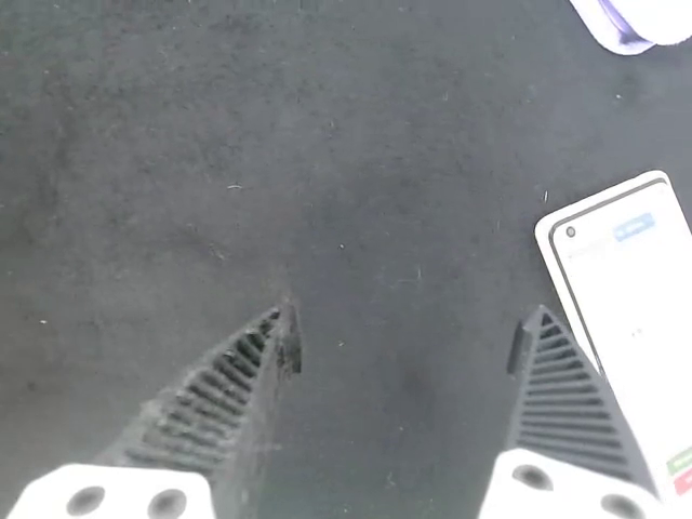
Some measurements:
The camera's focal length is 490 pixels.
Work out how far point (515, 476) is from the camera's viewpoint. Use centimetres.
7.6 centimetres
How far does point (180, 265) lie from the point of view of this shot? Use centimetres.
18.5 centimetres
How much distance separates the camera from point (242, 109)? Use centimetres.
19.5 centimetres
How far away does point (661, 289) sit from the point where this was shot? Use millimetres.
219 millimetres
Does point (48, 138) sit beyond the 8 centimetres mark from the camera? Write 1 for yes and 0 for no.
1
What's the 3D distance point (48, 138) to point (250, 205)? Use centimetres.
7.5 centimetres
